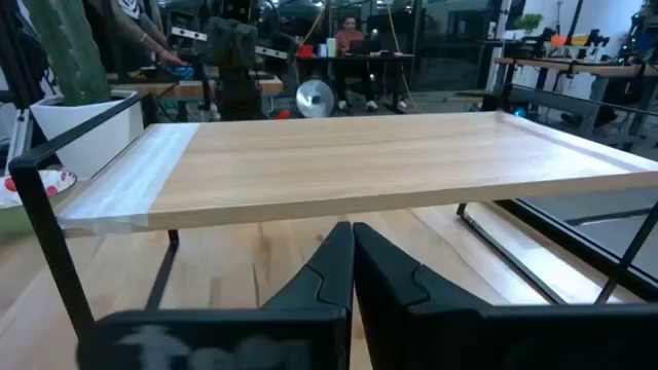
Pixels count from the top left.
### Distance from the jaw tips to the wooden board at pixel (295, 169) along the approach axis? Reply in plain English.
The wooden board at pixel (295, 169): 128mm.

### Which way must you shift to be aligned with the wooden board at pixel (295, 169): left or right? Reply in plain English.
Confirmed: left.

